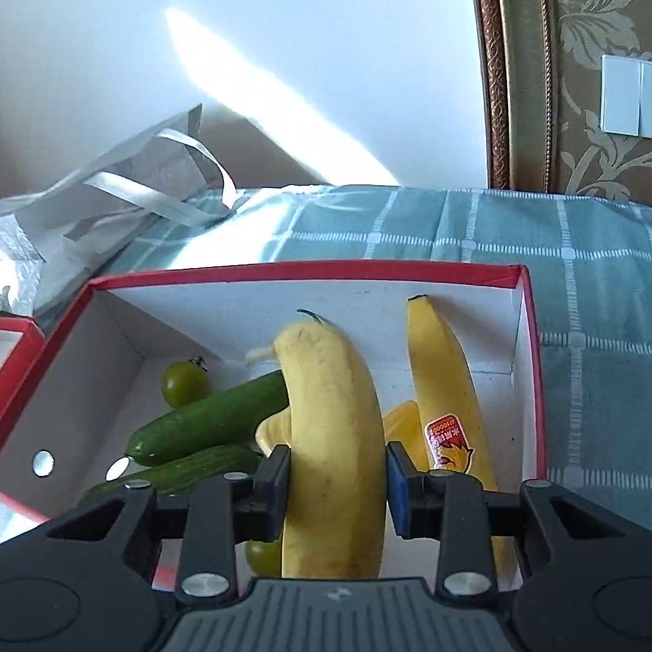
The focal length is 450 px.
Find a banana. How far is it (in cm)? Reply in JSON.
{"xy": [333, 535], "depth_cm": 11.0}
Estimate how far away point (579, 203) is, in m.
0.391
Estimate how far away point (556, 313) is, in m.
0.308
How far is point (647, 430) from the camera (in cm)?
23.1
